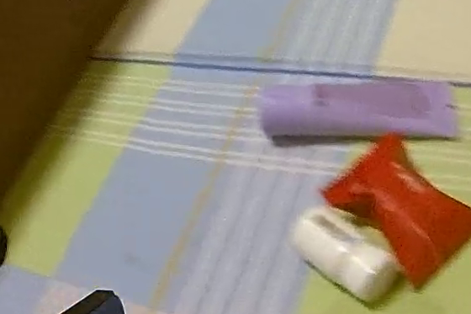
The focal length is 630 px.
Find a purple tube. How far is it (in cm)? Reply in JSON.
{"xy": [351, 109], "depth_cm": 34.4}
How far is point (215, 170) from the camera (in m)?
0.359
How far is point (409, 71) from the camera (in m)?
0.379
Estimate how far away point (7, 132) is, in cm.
37.0
